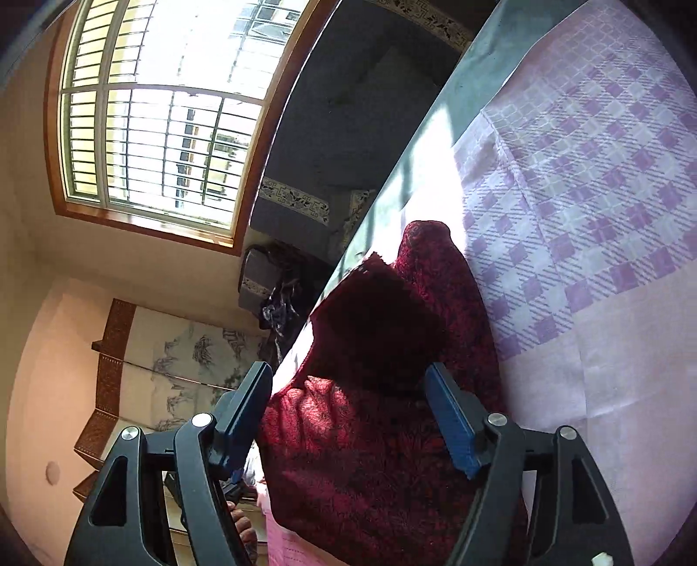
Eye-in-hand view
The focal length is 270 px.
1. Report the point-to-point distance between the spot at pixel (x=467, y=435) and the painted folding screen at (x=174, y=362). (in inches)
87.4 inches.
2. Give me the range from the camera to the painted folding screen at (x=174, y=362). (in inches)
68.6 inches.
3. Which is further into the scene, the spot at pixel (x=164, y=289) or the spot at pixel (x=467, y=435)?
The spot at pixel (x=164, y=289).
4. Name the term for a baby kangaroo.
A joey
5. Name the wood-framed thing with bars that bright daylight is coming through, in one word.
Window
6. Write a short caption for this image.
Gripper over dark red fabric
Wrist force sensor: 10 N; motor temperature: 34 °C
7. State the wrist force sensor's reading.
10 N
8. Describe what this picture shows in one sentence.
A gripper's two black jaws reach toward a dark red patterned cloth item on a pale checked sheet, in a sunlit room with a barred window.
